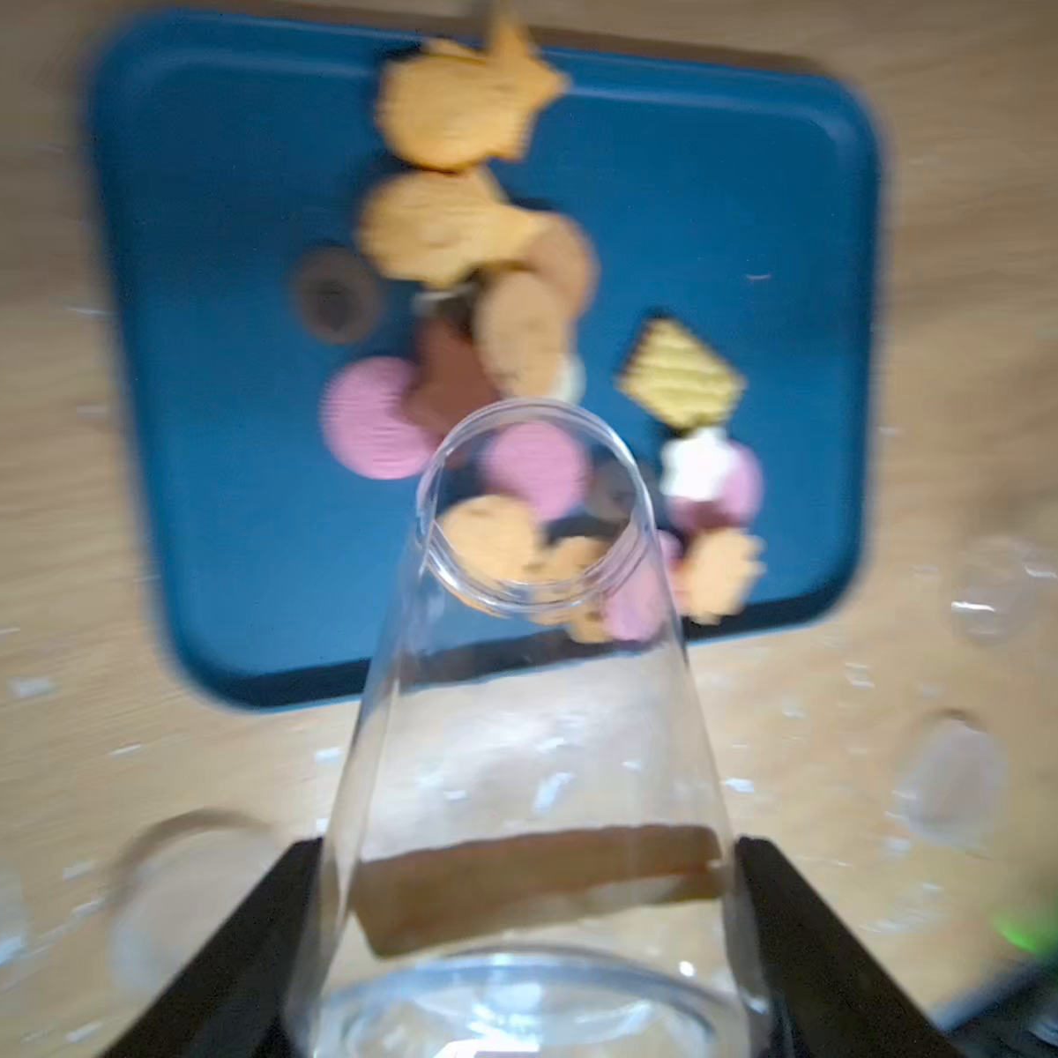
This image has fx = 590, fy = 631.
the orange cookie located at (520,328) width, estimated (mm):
39
